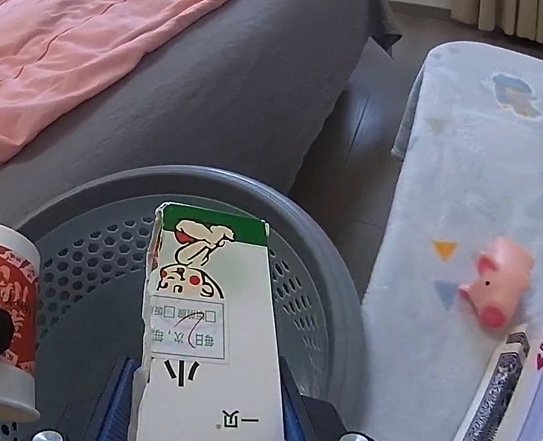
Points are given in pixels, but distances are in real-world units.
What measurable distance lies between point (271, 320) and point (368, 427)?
86mm

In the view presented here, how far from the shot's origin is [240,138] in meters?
0.473

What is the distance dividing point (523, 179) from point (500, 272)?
0.123 metres

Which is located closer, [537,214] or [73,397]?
[537,214]

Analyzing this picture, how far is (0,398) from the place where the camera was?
111mm

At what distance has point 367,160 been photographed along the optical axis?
3.338ft

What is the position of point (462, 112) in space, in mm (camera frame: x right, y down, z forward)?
(166, -94, 306)

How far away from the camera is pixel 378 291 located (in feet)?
0.659

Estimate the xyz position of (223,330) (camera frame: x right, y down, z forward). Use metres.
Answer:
(-0.013, 0.029, 0.104)

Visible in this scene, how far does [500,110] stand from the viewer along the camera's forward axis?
307 millimetres

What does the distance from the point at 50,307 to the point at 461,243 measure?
0.300 meters

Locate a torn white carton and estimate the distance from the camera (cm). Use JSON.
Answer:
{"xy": [211, 345], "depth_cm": 10.0}

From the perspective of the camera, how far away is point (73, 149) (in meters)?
0.309

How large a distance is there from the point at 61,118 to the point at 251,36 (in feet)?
0.889

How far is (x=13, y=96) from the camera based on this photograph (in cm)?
33.2

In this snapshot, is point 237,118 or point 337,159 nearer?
point 237,118

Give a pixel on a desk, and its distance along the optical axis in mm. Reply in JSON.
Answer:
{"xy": [526, 170], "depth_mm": 254}

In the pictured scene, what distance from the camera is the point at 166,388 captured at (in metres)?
0.090

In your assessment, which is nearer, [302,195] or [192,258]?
[192,258]

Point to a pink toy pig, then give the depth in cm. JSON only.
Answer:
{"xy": [497, 280], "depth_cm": 16.6}
